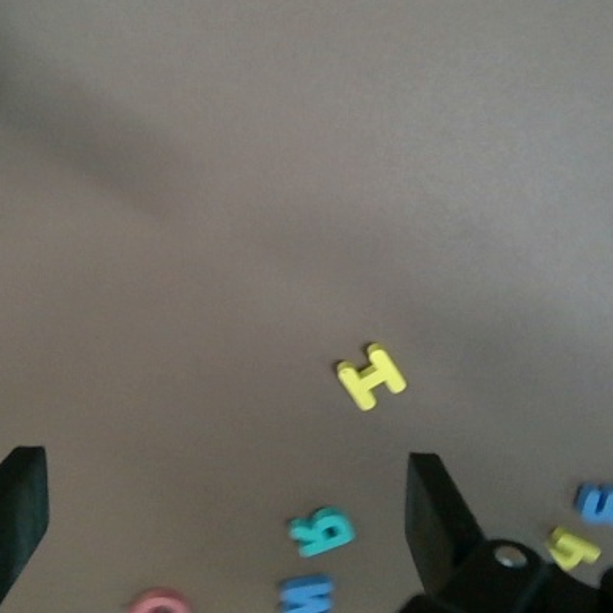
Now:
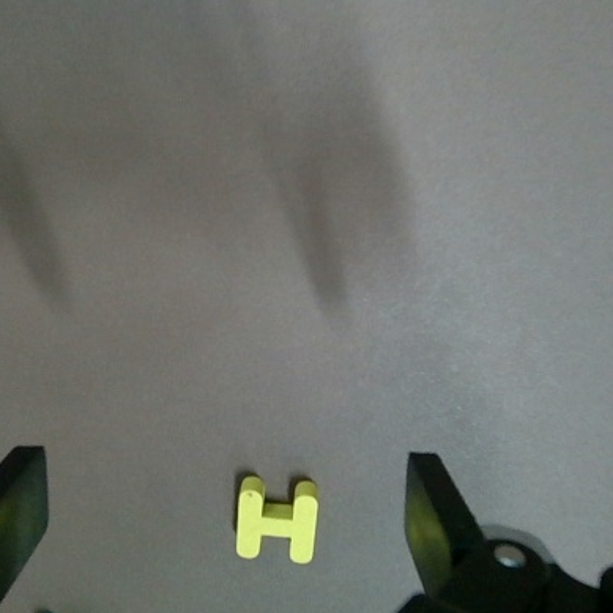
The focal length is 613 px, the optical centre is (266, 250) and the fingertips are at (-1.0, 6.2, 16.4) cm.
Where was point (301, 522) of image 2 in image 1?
[386, 369]
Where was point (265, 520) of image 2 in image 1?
[363, 379]
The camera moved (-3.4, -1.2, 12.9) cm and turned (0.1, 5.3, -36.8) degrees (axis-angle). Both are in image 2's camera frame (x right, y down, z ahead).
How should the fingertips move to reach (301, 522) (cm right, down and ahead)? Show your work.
Same point in image 1: (386, 369)
Lens distortion: small
Corrected for the turn = (386, 369) rotated by (-0.1, -5.3, 36.8) degrees = (237, 399)
Parallax in y = 399 − 522 = -123 px
Pixels from centre = 399 − 250 = 149 px
Depth = (focal length × move down − pixels from centre × move ahead) ÷ parallax = (613 × (-1.2) − 149 × 12.9) ÷ (-123) = (-735.6 − 1922.1) ÷ (-123) = -2657.7 ÷ (-123) = 21.6 cm
Right of the camera = (x − centre x) × depth ÷ focal length = (301 − 266) × 21.6 ÷ 613 = 1.2 cm
Down from the camera = (y − centre y) × depth ÷ focal length = (522 − 250) × 21.6 ÷ 613 = 9.6 cm
Offset = (right, down, depth) − fingertips = (1.2, 9.6, 21.6) − (-1.0, 6.2, 16.4) = (2.2, 3.4, 5.2) cm
Would closing now pinch that exact spot? no
